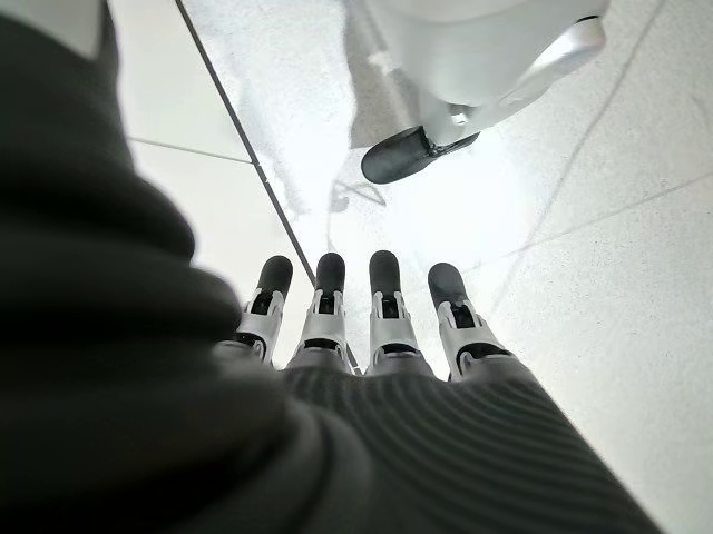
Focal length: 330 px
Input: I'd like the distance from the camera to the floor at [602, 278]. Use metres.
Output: 0.502
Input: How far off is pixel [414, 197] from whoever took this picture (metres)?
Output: 0.533
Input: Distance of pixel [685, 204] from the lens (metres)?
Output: 0.455
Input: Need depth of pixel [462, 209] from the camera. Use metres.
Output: 0.523
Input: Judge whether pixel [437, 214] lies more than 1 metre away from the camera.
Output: No
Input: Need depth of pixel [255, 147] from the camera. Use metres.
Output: 0.566
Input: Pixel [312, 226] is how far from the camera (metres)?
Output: 0.575
